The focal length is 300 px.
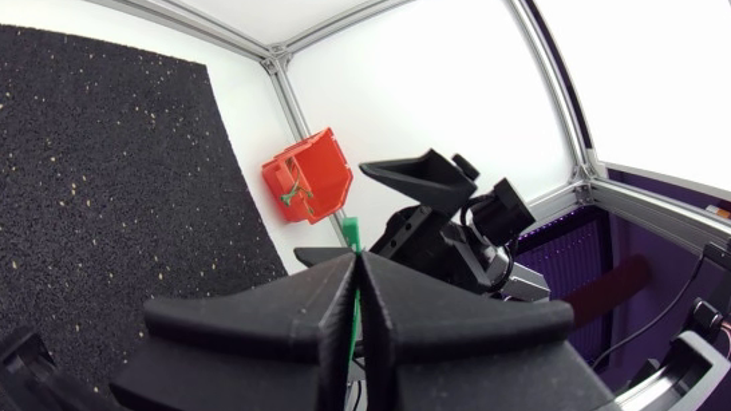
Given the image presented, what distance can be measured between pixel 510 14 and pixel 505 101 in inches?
10.87

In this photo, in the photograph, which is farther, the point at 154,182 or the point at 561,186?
the point at 561,186

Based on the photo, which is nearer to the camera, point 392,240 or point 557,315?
point 557,315

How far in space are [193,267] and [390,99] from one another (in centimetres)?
67.3

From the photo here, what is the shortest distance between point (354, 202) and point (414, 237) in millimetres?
649

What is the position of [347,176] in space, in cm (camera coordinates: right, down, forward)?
(-4.5, -7.3, 75.4)

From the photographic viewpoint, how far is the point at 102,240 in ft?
0.680

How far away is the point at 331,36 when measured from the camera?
2.586ft

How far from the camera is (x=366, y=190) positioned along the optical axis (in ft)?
2.874

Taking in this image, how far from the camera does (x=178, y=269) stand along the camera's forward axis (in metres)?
0.296

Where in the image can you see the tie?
(352, 237)

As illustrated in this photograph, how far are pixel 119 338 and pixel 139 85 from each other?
1.027 feet

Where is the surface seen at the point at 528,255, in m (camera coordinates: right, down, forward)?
(1.466, 0.475, 2.449)

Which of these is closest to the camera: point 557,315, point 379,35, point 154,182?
point 557,315

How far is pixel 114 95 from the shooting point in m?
0.253

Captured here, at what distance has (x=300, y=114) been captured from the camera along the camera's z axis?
837 millimetres

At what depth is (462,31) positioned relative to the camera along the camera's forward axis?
2.395ft

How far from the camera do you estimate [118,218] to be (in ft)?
0.767
